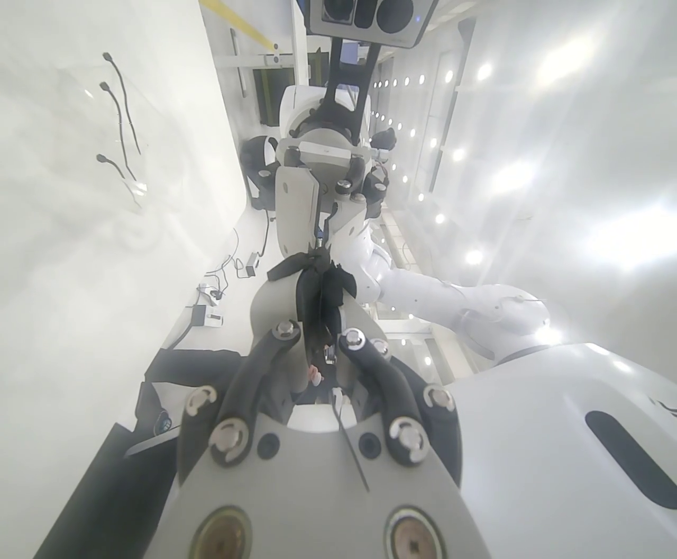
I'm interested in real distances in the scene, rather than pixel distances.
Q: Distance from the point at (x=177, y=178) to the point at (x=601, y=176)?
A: about 4651 mm
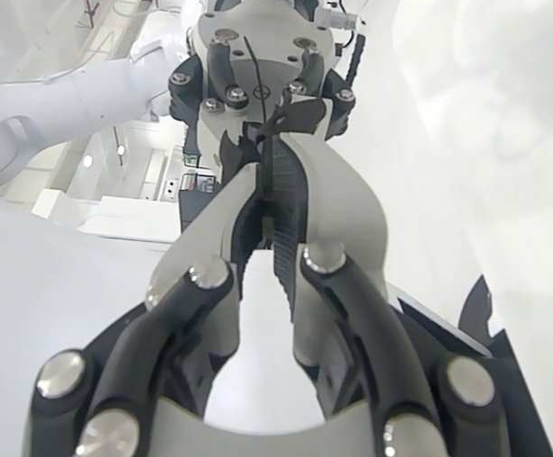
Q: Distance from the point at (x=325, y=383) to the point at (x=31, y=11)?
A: about 6557 mm
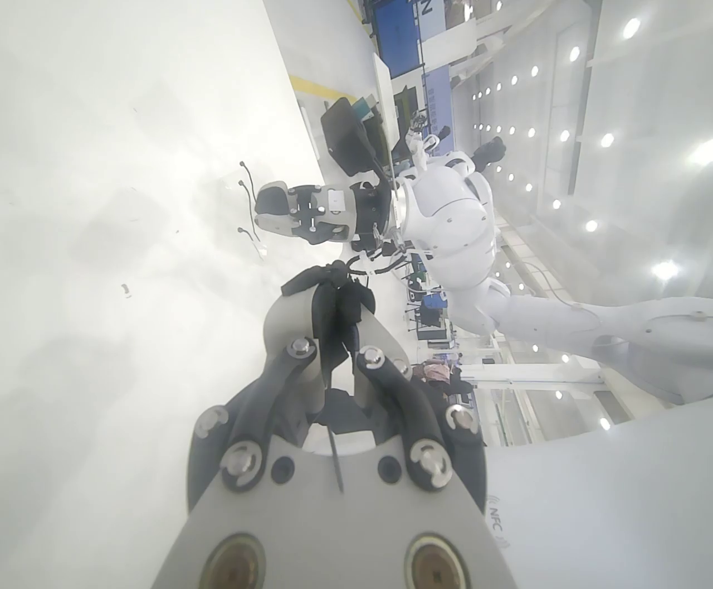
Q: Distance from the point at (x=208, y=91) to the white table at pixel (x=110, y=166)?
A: about 191 mm
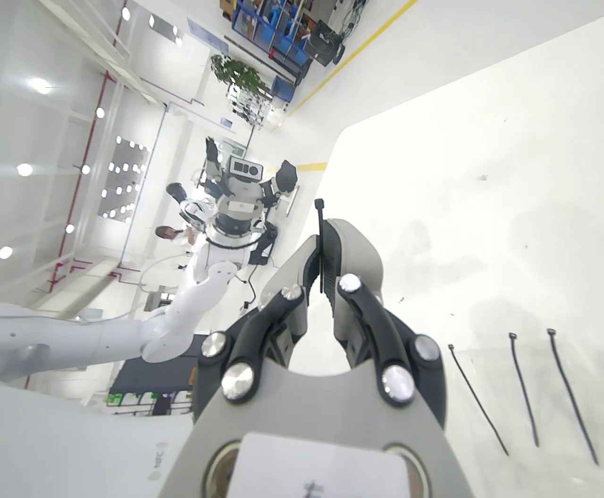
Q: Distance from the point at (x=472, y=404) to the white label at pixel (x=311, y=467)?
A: about 274 mm
